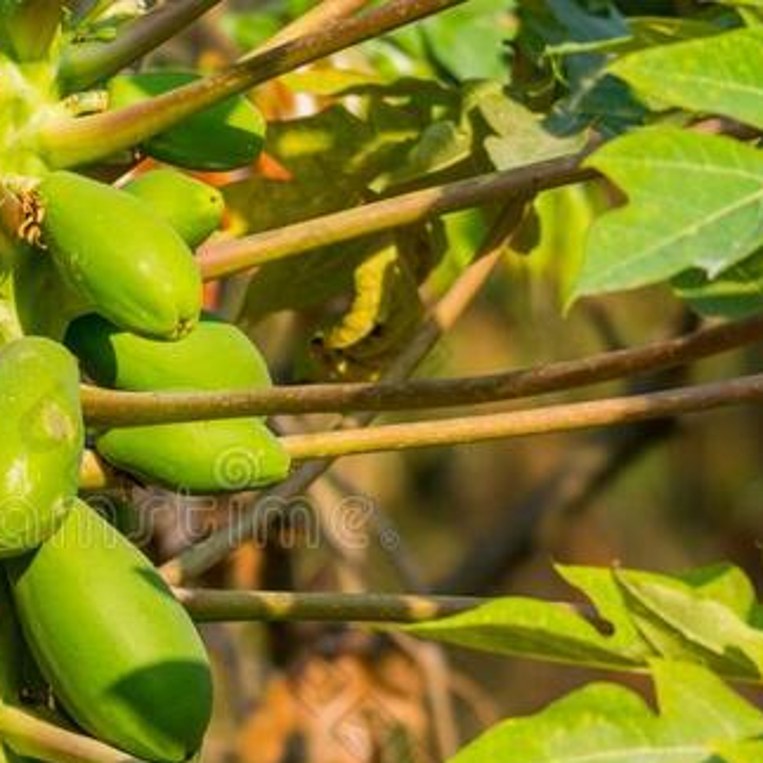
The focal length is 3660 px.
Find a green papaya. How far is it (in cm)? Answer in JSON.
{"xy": [114, 641], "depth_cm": 206.1}
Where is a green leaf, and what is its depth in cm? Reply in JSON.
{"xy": [610, 747], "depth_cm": 190.2}
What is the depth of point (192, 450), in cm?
215.2
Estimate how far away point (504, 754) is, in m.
1.885
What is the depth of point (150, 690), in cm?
206.4
